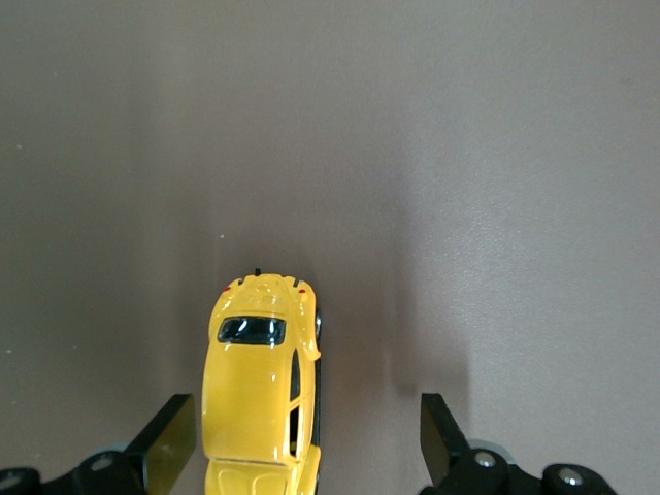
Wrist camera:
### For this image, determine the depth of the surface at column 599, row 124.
About 16.6 cm

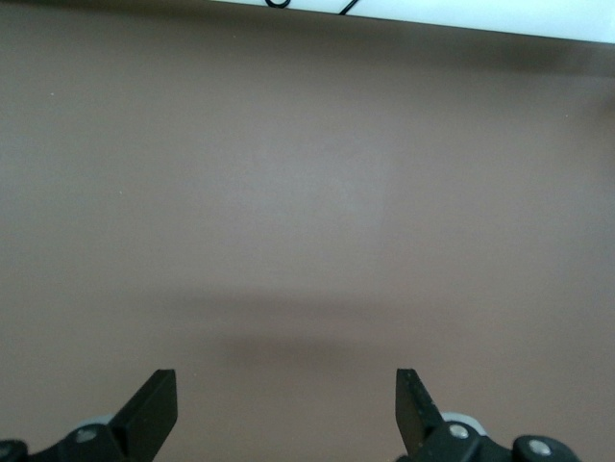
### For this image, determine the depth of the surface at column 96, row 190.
About 53.4 cm

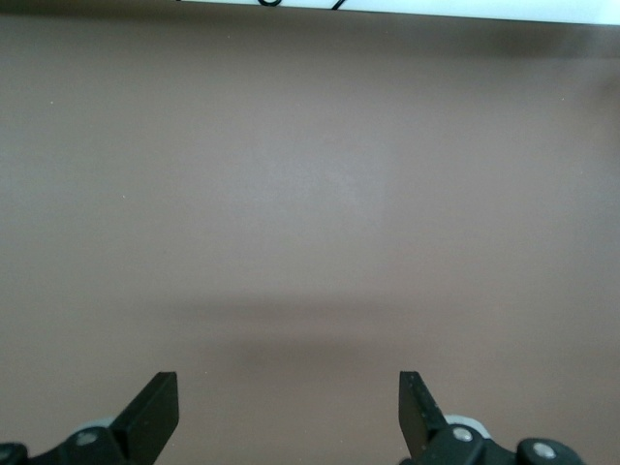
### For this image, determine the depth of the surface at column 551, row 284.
About 56.8 cm

